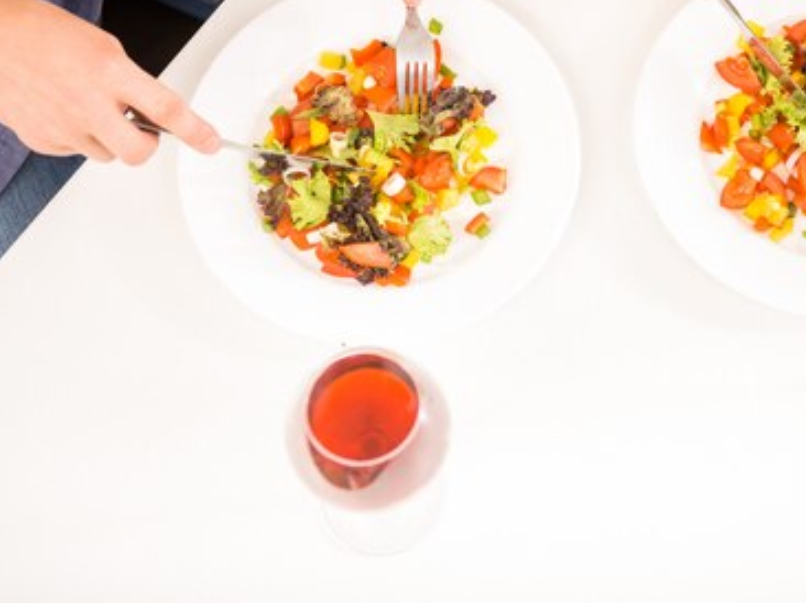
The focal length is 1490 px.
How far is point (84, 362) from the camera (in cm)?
96.3
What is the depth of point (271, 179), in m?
0.99
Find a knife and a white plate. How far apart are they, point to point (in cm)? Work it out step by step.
Knife: at (245, 146), depth ≈ 97.8 cm
White plate: at (470, 258), depth ≈ 97.7 cm
Gap in the image plane ≈ 16.5 cm
Depth gap = 97.8 - 97.7 = 0.1 cm
Straight-line distance = sqrt(gap in the image plane^2 + depth gap^2) = sqrt(16.5^2 + 0.1^2) = 16.5 cm
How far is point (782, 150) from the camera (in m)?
1.03
